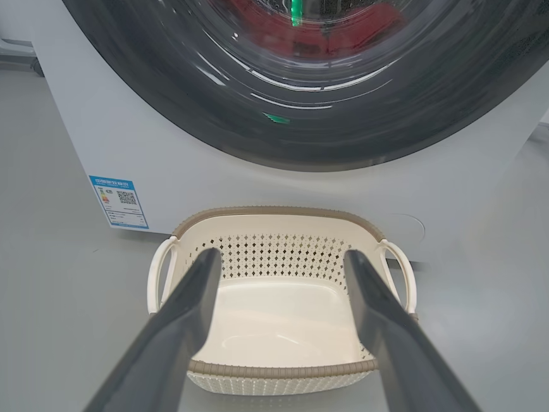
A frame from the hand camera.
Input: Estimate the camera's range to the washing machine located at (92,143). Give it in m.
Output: That's 0.420m.
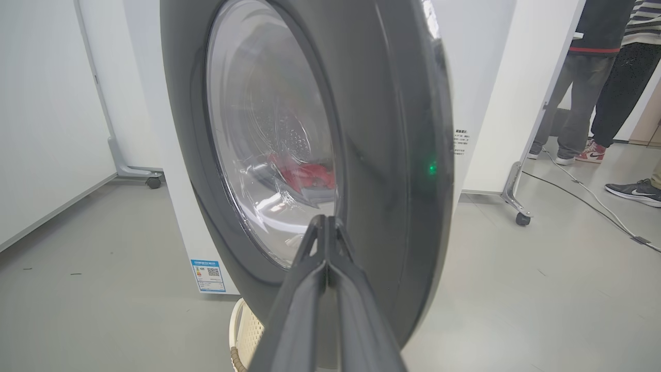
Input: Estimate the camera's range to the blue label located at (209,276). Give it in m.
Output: That's 0.593m.
